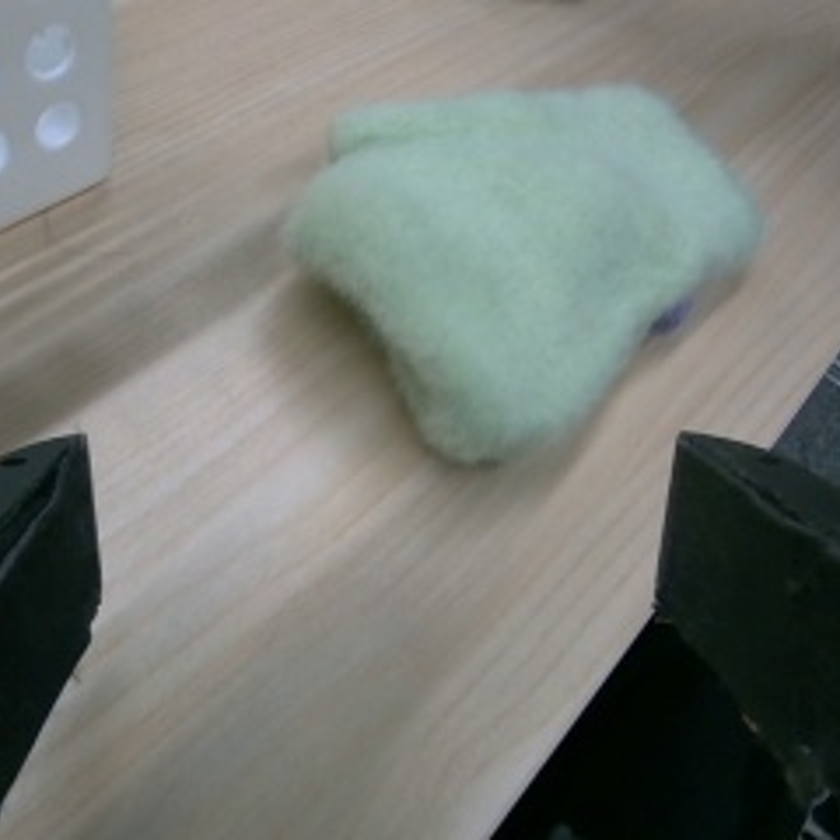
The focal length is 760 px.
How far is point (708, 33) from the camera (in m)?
0.251
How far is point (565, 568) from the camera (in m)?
0.141
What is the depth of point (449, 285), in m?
0.140
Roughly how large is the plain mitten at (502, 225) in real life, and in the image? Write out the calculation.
Physical size ≈ 7.8 cm
Opposite edges: (388, 102), (626, 358)
Size in the image = √((626 - 388)² + (358 - 102)²) = 350 px
